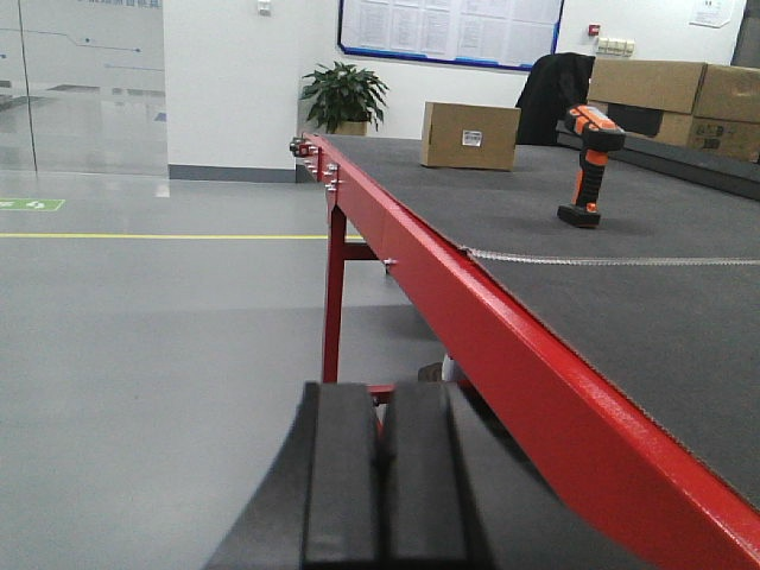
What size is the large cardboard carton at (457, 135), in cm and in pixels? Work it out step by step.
True size ≈ 18.0 cm
Endpoints: (422, 133), (516, 140)
Apparent size = √((516 - 422)² + (140 - 133)²) = 94 px
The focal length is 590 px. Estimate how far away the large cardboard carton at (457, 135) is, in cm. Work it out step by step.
Depth = focal length · true size / apparent size = 590 · 18.0 / 94 = 113.0 cm
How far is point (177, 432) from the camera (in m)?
1.580
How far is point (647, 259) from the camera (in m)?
0.852
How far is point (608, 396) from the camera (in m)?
0.440
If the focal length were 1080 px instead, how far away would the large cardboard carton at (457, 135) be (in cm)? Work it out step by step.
Depth = focal length · true size / apparent size = 1080 · 18.0 / 94 = 206.8 cm
